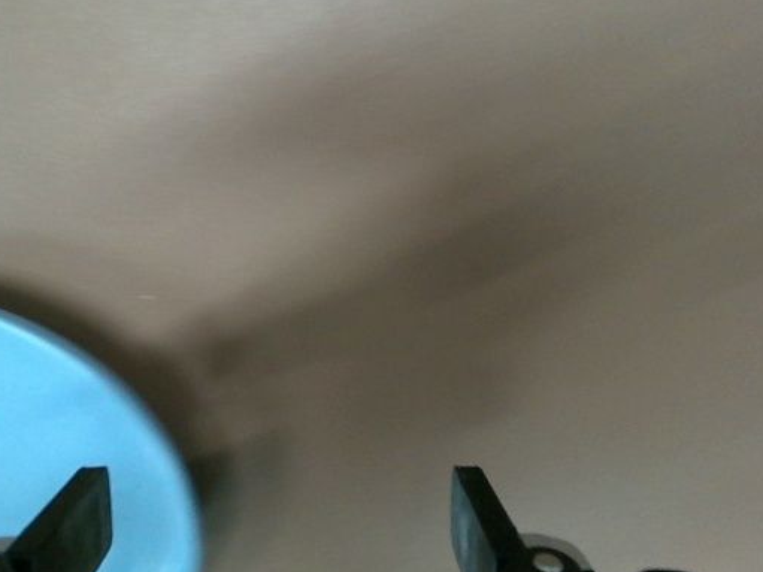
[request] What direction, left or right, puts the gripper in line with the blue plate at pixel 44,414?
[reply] Easy: left.
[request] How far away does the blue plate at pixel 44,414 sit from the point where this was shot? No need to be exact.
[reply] The depth is 9 inches.
